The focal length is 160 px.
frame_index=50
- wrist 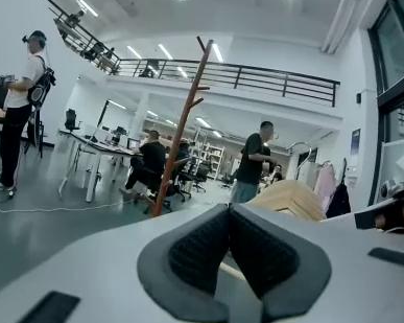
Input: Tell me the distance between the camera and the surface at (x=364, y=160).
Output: 1.80 metres
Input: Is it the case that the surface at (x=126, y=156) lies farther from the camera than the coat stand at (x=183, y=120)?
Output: yes
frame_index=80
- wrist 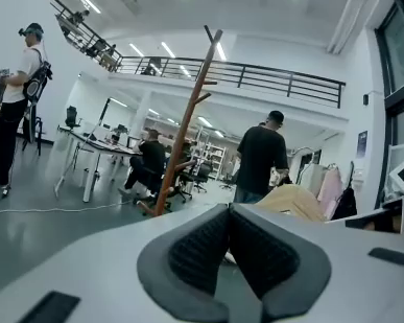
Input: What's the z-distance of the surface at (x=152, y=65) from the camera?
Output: 5.46 metres
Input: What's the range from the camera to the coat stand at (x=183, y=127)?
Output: 0.65 metres
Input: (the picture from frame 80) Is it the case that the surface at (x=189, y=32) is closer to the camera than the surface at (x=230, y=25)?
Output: no
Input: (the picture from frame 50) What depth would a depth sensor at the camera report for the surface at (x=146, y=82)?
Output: 4.73 metres
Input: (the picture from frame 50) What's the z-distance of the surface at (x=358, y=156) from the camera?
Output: 1.96 metres
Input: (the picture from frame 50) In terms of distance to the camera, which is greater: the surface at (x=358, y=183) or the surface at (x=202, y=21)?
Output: the surface at (x=202, y=21)
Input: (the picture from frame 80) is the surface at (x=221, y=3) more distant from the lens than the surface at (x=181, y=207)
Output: yes
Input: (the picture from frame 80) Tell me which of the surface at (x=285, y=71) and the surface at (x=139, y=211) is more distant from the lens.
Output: the surface at (x=285, y=71)
